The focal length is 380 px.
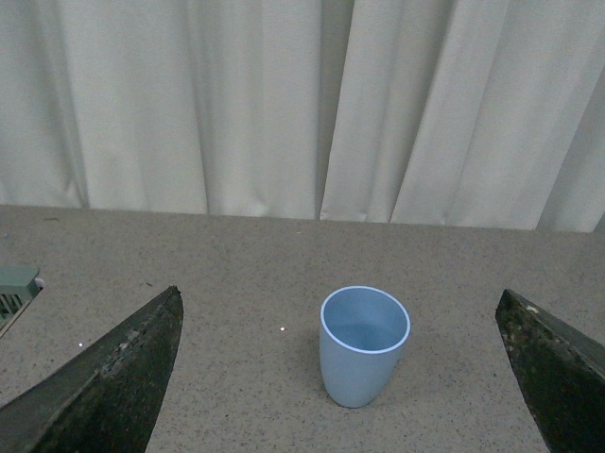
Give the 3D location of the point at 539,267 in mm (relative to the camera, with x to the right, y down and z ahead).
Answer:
(372, 55, 586)

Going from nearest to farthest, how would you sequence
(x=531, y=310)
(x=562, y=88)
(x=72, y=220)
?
1. (x=531, y=310)
2. (x=562, y=88)
3. (x=72, y=220)

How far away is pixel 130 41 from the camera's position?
1.668 ft

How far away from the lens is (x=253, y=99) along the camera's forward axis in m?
0.557

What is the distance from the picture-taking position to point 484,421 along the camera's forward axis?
369 millimetres

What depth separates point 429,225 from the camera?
2.196 ft

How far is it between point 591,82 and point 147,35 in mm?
630

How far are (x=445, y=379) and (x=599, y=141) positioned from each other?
1.621ft

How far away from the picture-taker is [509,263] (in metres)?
0.590

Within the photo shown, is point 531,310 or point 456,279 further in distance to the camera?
point 456,279

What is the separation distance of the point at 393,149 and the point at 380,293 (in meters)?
0.319

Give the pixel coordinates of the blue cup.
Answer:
[362, 343]

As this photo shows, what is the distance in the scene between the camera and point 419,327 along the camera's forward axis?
0.467m

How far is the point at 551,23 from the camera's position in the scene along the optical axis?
499mm

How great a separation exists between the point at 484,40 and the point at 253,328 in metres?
0.479

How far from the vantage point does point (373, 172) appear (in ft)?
2.031

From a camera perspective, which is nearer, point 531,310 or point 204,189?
point 531,310

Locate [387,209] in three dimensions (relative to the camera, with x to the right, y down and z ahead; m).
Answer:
(0.150, -0.042, 0.664)
